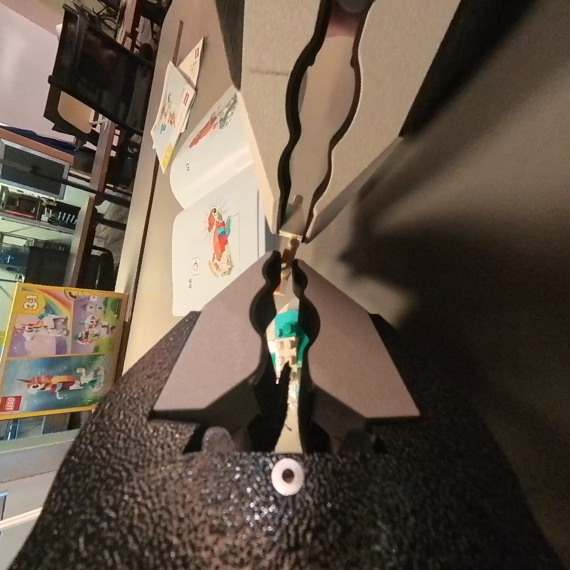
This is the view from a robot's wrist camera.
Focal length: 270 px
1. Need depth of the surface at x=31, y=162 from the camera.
160.1 cm
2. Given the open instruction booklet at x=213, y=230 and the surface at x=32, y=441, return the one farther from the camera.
The surface at x=32, y=441
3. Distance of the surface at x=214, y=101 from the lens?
32.3 cm
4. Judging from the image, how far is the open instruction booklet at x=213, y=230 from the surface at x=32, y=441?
559.4 cm
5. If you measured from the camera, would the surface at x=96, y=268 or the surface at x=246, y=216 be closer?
The surface at x=246, y=216
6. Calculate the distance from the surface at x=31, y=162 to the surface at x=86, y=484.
224.8 cm
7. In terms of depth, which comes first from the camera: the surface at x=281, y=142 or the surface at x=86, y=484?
The surface at x=86, y=484
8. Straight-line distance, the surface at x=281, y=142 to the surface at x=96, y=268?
313.0 cm
